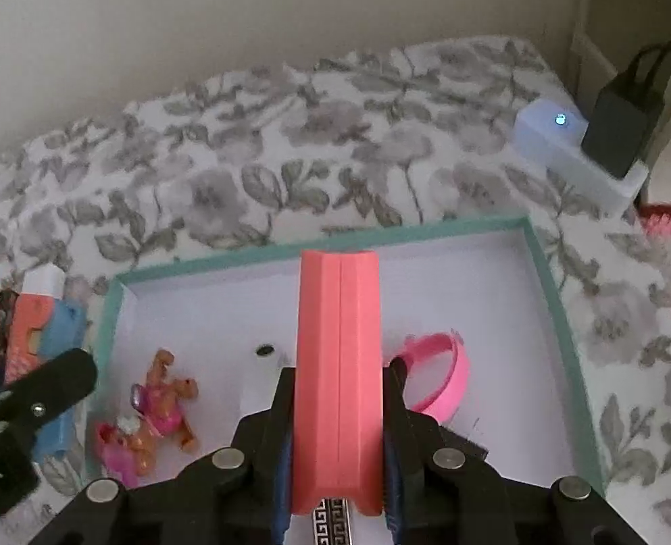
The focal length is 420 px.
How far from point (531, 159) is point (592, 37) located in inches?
10.45

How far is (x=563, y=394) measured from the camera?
20.6cm

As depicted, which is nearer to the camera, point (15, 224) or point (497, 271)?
point (497, 271)

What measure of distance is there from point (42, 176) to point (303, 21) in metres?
0.371

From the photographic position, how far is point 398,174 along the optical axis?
1.023 feet

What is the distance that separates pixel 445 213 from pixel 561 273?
0.308 ft

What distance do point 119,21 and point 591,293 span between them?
0.562 metres

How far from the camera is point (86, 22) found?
0.382 metres

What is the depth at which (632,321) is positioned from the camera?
8.84 inches

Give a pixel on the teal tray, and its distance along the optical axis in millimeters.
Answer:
(562,308), 211 millimeters

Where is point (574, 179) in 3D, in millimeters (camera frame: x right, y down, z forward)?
(186, -72, 281)

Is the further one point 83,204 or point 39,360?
point 83,204

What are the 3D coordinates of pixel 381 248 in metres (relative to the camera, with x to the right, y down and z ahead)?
(0.029, -0.015, 0.264)

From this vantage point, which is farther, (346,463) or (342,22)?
(342,22)

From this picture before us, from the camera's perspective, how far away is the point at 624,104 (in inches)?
8.02

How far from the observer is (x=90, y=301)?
11.92 inches

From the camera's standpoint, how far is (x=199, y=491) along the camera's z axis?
0.220ft

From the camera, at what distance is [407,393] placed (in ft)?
0.750
